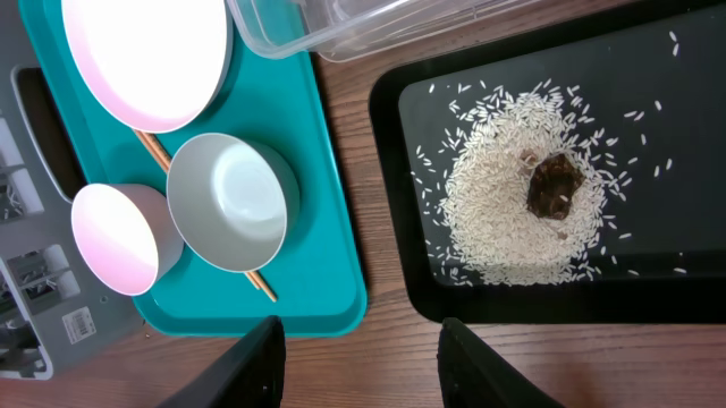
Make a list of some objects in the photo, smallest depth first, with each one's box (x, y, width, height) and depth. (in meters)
1. dark brown lump: [527, 154, 57, 66], 0.236 m
2. black baking tray: [370, 0, 356, 323], 0.245 m
3. white rice pile: [440, 90, 171, 196], 0.277 m
4. white plate: [62, 0, 171, 133], 0.340 m
5. teal tray: [19, 0, 349, 337], 0.352 m
6. wooden chopstick: [133, 129, 145, 174], 0.367 m
7. gray plastic toolbox: [0, 0, 142, 380], 0.378 m
8. pink cup: [71, 184, 113, 112], 0.397 m

